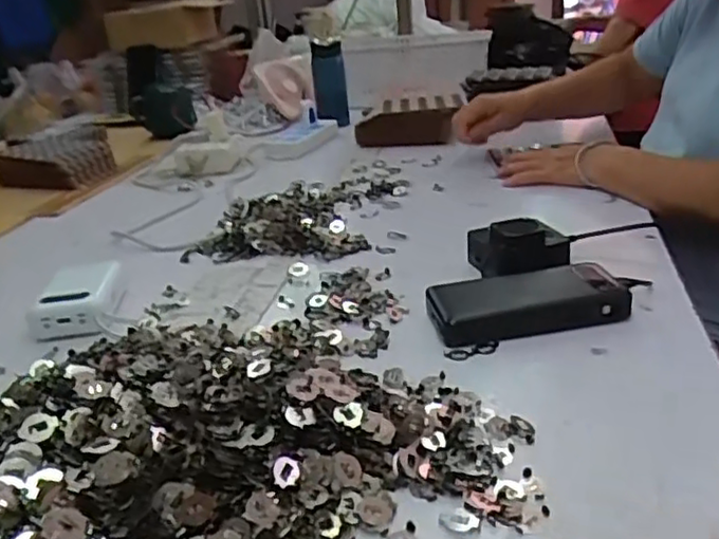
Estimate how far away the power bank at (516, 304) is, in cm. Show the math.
Edges: (430, 319), (628, 287)
Actual size: about 16.6 cm
Apparent size = sqrt((628 - 430)^2 + (319 - 287)^2) = 201 px
Focal length: about 680 px
Depth = focal length * actual size / apparent size = 680 * 16.6 / 201 = 56.2 cm
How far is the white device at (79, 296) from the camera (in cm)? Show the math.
Edges: (30, 308), (113, 308)
Actual size: about 7.9 cm
Apparent size = 113 - 30 = 83 px
Depth = focal length * actual size / apparent size = 680 * 7.9 / 83 = 64.7 cm
